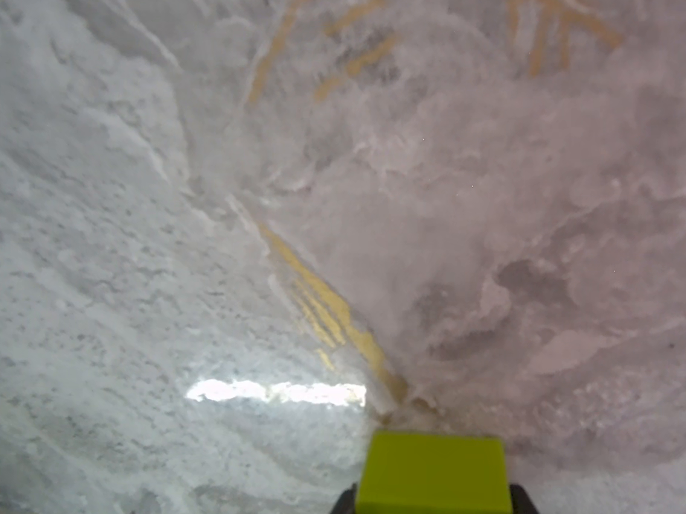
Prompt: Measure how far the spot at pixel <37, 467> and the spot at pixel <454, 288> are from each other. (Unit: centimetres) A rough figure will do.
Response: 13 centimeters

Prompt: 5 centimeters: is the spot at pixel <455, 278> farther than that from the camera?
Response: yes

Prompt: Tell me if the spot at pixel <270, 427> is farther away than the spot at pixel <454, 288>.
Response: yes

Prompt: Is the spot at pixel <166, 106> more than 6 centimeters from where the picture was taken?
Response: yes

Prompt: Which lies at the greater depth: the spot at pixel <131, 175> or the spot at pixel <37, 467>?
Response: the spot at pixel <37, 467>

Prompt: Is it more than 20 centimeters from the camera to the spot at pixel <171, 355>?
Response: no

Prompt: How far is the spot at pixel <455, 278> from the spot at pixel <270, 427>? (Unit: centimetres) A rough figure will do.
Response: 6 centimeters

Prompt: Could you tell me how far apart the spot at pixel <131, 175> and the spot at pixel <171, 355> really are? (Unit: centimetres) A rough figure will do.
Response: 4 centimeters

